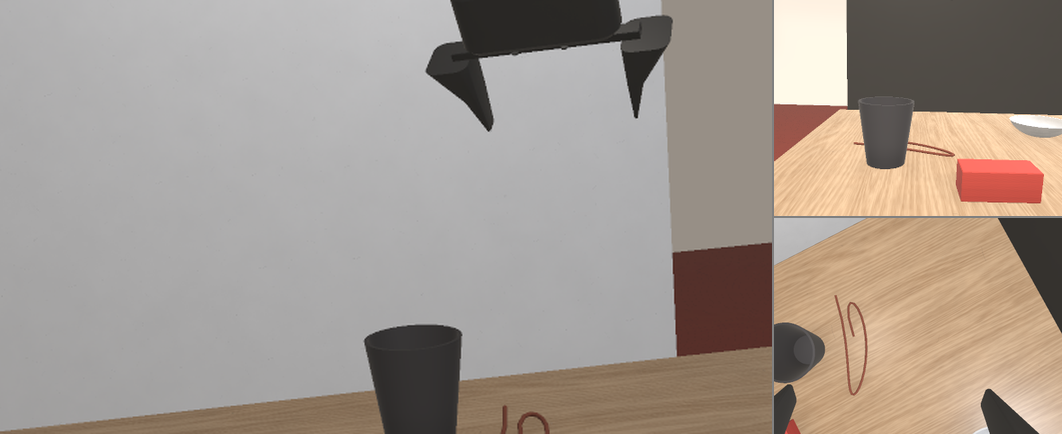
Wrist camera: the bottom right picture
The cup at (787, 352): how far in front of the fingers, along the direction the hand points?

7.9 inches

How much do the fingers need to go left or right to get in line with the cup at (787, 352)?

left by 6.7 inches

